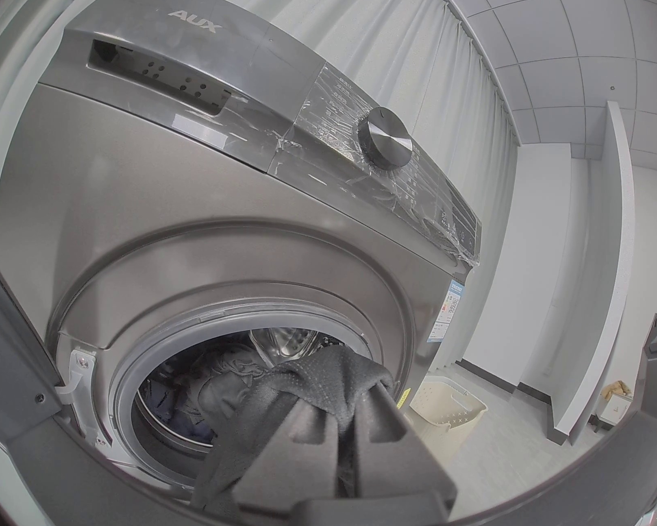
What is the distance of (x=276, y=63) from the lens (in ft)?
0.384

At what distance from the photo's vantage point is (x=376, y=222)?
19.9 cm

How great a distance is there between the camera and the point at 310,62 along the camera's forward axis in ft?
0.436

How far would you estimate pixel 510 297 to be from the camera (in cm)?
175.8

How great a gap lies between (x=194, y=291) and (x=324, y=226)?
11.5 cm

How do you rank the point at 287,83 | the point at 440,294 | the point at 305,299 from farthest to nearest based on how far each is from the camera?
the point at 440,294 → the point at 305,299 → the point at 287,83

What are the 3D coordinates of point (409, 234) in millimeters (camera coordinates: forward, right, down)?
(226, 91, -32)

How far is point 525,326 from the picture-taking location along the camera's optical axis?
61.75 inches

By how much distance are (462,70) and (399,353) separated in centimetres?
189.2

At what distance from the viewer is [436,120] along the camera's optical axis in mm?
932

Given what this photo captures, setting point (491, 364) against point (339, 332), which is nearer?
point (339, 332)

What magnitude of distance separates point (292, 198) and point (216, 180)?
0.057 metres

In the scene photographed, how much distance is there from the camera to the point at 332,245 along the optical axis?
192mm

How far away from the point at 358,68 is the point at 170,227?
950 millimetres

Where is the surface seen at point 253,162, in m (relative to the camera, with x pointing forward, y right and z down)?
(0.133, -0.053, -0.069)

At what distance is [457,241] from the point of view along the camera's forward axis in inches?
10.80

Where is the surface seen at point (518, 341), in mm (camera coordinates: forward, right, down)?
(1594, 1898, 832)

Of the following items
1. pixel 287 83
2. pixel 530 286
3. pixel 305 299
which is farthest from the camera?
pixel 530 286

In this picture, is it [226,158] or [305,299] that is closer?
[226,158]

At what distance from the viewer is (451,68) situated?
3.041 feet

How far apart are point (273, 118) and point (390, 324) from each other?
0.256 meters

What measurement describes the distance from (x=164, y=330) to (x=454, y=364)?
2616mm
